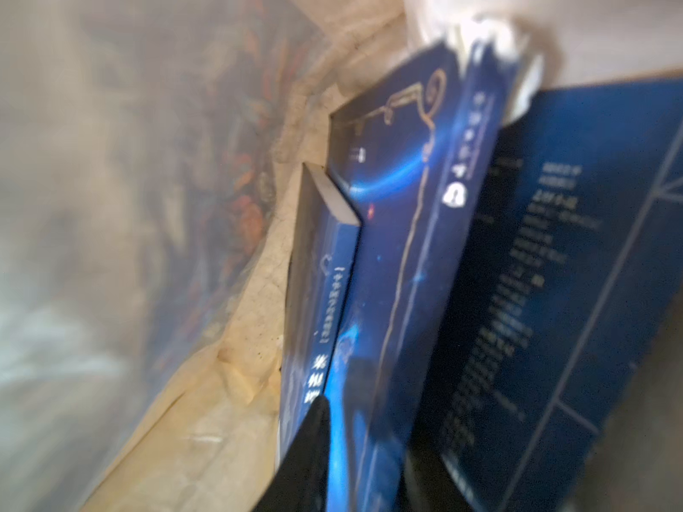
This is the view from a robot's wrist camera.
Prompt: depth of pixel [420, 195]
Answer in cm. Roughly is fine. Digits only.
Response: 7

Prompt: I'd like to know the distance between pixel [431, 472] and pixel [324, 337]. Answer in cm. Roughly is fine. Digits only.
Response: 6

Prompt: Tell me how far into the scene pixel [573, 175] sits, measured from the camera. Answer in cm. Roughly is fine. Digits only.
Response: 7

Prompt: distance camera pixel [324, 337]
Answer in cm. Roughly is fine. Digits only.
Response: 12

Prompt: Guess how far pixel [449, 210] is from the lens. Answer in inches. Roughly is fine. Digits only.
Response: 2

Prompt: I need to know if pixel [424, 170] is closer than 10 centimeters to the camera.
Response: Yes

